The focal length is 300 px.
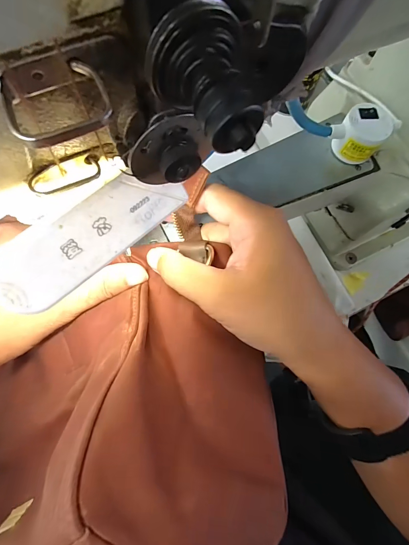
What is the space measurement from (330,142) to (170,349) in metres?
0.222

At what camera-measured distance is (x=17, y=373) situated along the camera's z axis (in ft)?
0.725

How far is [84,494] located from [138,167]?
12.3 cm

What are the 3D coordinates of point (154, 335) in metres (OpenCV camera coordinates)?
(-0.033, 0.042, 0.199)

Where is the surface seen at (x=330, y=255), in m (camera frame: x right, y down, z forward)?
(0.165, -0.023, 0.391)

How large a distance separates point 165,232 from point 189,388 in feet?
0.377

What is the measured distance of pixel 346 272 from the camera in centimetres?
40.4

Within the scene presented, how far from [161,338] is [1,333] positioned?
0.092 m

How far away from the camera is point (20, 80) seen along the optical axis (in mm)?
62

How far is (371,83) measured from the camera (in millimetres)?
264

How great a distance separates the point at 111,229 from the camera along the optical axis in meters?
0.108

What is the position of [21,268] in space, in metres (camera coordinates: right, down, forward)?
(-0.058, -0.001, 0.095)

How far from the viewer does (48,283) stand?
0.330 ft

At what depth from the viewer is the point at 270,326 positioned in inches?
6.68

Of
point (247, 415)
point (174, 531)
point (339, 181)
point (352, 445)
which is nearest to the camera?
point (174, 531)

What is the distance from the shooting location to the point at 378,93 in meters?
0.262

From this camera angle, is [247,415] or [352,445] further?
[352,445]

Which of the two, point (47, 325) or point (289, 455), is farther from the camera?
point (289, 455)

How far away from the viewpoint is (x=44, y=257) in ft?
0.320

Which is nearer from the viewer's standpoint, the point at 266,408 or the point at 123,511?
the point at 123,511

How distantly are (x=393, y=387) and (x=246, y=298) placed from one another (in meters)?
0.123

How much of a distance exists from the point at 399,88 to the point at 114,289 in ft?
0.913

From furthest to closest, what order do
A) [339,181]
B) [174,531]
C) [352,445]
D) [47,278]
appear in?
1. [352,445]
2. [339,181]
3. [174,531]
4. [47,278]
